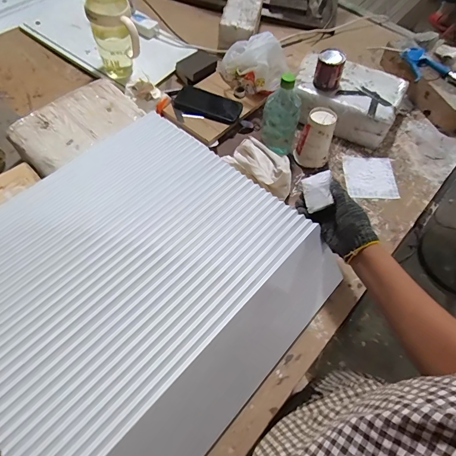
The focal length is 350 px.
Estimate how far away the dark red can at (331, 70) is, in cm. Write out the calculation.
Edge pixels: (335, 48), (322, 91)
Physical span ≈ 10.9 cm
Apparent span = √((335 - 322)² + (91 - 48)²) = 45 px
Distance = focal length · physical span / apparent span = 350 · 10.9 / 45 = 84.8 cm
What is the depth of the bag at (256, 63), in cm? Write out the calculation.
Edge pixels: (216, 67), (288, 67)
Physical span ≈ 19.5 cm
Apparent span = 288 - 216 = 72 px
Distance = focal length · physical span / apparent span = 350 · 19.5 / 72 = 94.8 cm
